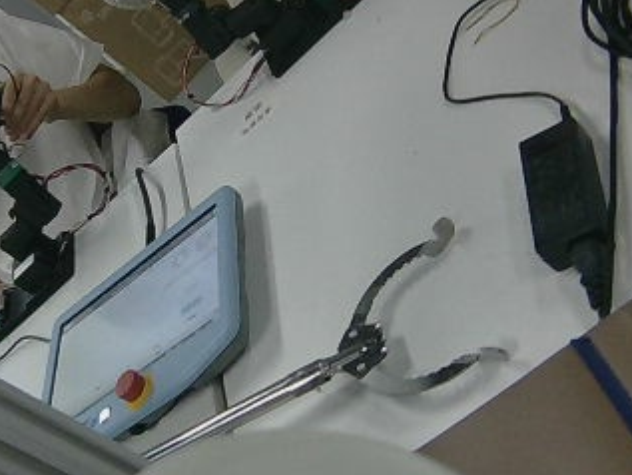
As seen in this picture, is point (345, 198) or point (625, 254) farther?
point (345, 198)

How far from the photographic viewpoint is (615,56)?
73.7cm

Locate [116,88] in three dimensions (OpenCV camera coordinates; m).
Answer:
(-0.327, -0.244, 1.496)

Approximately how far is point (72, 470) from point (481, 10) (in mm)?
599

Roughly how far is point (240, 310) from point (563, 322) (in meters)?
0.301

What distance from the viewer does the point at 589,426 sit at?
19.76 inches

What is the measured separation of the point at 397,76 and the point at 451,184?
0.575ft

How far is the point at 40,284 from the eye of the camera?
46.25 inches

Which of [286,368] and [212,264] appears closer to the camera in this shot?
[286,368]

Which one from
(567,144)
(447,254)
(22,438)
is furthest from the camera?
(447,254)

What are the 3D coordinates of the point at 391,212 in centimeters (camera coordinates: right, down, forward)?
(6.5, -2.2, 81.8)

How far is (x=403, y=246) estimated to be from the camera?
78.5 cm

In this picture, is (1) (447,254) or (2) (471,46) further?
(2) (471,46)

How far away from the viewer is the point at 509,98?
0.795 metres

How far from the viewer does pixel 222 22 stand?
1059 mm

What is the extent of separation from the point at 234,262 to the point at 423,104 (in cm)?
22.8

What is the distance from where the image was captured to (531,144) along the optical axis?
0.706m

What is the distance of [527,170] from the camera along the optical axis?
2.280ft

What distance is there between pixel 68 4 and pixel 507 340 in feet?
7.959

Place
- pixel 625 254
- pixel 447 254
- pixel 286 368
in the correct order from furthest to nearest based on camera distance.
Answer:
1. pixel 286 368
2. pixel 447 254
3. pixel 625 254

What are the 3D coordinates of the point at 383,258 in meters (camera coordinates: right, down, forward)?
(0.056, 0.017, 0.792)

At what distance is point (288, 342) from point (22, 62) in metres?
0.870

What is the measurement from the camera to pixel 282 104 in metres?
1.039
